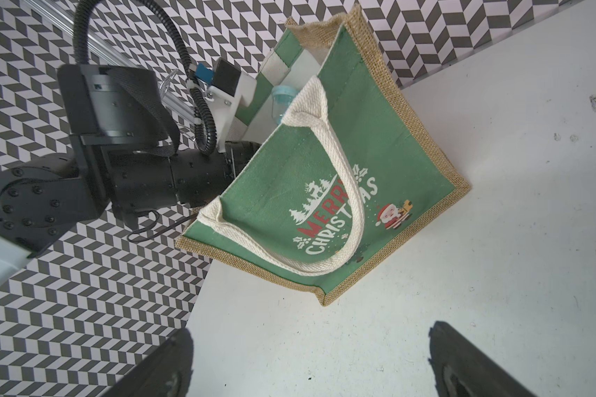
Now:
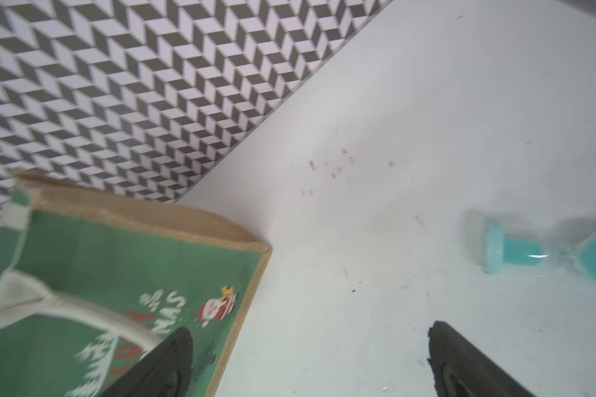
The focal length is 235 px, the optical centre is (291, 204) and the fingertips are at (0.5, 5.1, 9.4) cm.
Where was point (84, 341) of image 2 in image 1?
[313, 177]
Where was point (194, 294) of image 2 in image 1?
[385, 191]
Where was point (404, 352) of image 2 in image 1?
out of view
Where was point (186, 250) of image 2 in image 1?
[402, 141]
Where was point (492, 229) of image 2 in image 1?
out of view
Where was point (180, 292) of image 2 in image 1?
[376, 181]
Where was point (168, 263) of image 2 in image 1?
[385, 146]
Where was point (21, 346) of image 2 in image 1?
[288, 151]
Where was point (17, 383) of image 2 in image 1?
[275, 178]
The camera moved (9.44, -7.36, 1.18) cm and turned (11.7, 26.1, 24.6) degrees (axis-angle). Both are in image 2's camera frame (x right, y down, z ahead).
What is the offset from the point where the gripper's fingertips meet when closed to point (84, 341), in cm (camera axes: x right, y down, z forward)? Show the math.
Match in image 1: (313, 177)
Lens distortion: small
Corrected for the turn = (313, 177) rotated by (-11.7, -26.1, -24.6) degrees = (201, 241)
Disparity in x = 201 - 84 = 117 px
Pixels from centre = 201 - 291 = -90 px
Depth = (focal length × move right - pixels from centre × move ahead) / disparity = (235 × 9.44 - (-90) × 1.18) / 117 = (2218.4 - (-106.2)) / 117 = 2324.6 / 117 = 19.9 cm
Right of the camera ≈ -17.8 cm
Down from the camera ≈ 10.9 cm
From the fingertips = (right, down, depth) - fingertips = (-17.8, 10.9, 19.9) - (0.5, 5.1, 9.4) = (-18.3, 5.8, 10.5) cm
If I closed now, would that point be between the fingertips? no
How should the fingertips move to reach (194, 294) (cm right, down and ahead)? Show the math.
Match in image 1: (385, 191)
Lens distortion: small
Corrected for the turn = (385, 191) rotated by (-11.7, -26.1, -24.6) degrees = (273, 224)
Disparity in x = 273 - 194 = 79 px
Pixels from centre = 273 - 291 = -18 px
Depth = (focal length × move right - pixels from centre × move ahead) / disparity = (235 × 9.44 - (-18) × 1.18) / 79 = (2218.4 - (-21.24)) / 79 = 2239.64 / 79 = 28.3 cm
Right of the camera ≈ -11.8 cm
Down from the camera ≈ 10.2 cm
From the fingertips = (right, down, depth) - fingertips = (-11.8, 10.2, 28.3) - (0.5, 5.1, 9.4) = (-12.3, 5.1, 18.9) cm
If I closed now, would that point be between the fingertips? no
